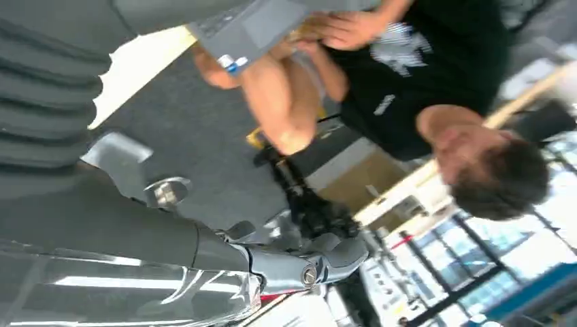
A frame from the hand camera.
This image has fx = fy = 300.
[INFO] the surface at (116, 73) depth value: 50.0 cm
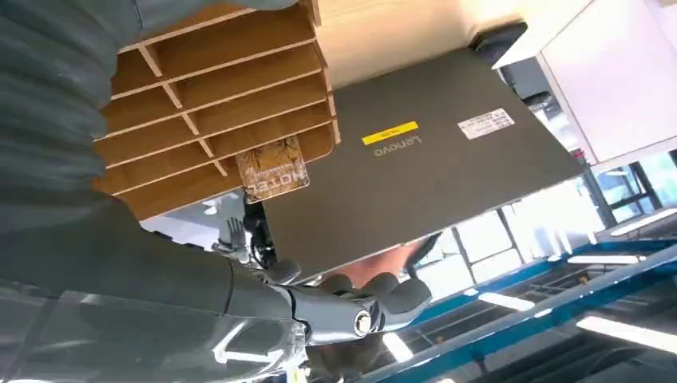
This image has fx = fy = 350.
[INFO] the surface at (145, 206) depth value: 30.0 cm
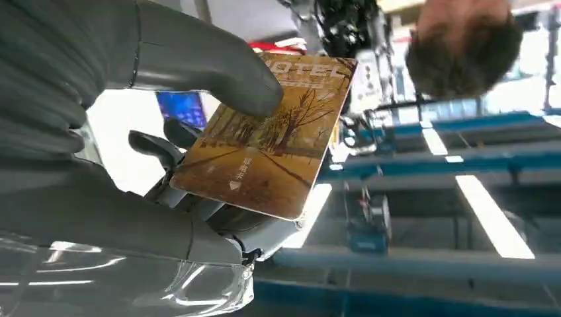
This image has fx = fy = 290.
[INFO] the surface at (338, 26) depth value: 172.3 cm
